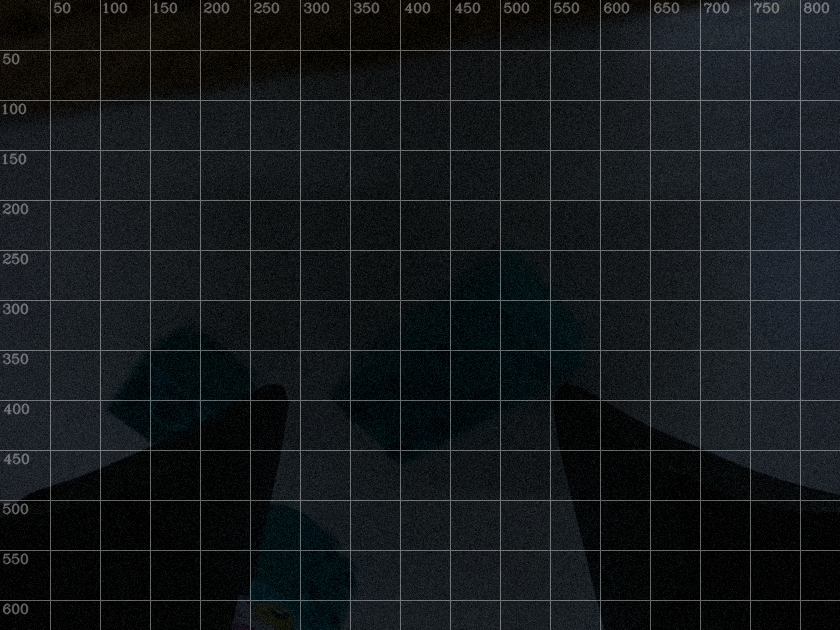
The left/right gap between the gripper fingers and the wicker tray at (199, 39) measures 2.7cm to the left.
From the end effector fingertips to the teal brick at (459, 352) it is 2.7cm.
